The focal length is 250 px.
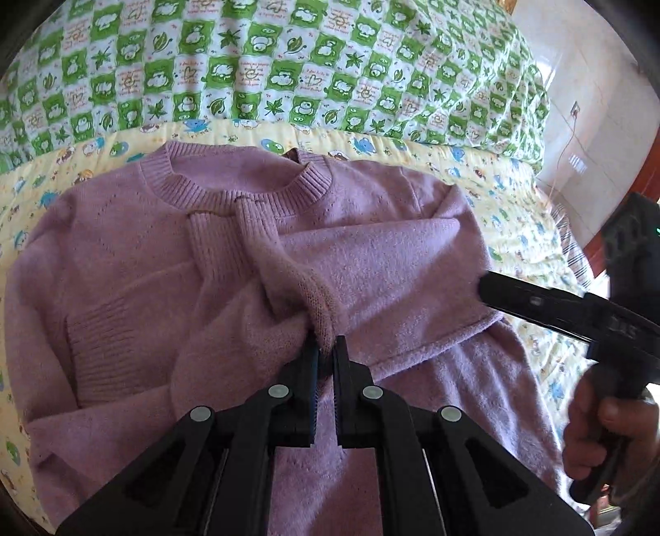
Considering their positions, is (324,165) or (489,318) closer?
(489,318)

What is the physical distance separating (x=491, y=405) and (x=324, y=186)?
0.261 metres

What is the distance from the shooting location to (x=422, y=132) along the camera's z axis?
37.5cm

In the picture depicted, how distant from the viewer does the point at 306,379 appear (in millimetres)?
87

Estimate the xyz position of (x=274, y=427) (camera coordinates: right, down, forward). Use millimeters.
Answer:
(-15, 45, 66)

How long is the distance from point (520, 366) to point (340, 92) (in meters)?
0.413

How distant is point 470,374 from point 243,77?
0.410 meters

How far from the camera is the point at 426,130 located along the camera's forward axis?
1.211 feet

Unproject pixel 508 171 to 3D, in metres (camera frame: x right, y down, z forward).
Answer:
(0.422, -0.244, 0.435)

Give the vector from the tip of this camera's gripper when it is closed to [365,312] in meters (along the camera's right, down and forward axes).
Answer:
(0.033, -0.007, 0.072)

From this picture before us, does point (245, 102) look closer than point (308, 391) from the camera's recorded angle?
No

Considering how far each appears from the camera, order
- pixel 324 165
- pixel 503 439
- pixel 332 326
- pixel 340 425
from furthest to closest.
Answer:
1. pixel 324 165
2. pixel 503 439
3. pixel 332 326
4. pixel 340 425

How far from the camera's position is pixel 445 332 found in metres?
0.205

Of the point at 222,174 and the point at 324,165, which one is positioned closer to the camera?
the point at 222,174

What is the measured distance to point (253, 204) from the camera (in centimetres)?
20.2

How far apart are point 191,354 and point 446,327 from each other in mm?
204

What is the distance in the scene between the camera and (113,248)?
0.154 meters

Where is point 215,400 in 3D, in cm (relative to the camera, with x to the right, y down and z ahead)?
(-6.3, 7.1, 12.6)

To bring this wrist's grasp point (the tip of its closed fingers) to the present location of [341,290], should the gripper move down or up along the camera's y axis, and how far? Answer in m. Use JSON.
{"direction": "up", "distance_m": 0.025}

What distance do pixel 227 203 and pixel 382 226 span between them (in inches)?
5.60

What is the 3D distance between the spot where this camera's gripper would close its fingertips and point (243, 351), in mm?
45

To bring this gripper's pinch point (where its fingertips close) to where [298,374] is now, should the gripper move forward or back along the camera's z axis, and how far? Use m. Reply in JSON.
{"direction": "back", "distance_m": 0.039}

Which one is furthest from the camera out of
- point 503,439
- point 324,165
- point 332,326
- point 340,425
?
point 324,165

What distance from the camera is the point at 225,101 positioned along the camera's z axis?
0.829 ft

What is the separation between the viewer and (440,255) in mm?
249

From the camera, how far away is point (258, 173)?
0.735 ft

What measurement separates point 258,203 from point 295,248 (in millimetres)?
52
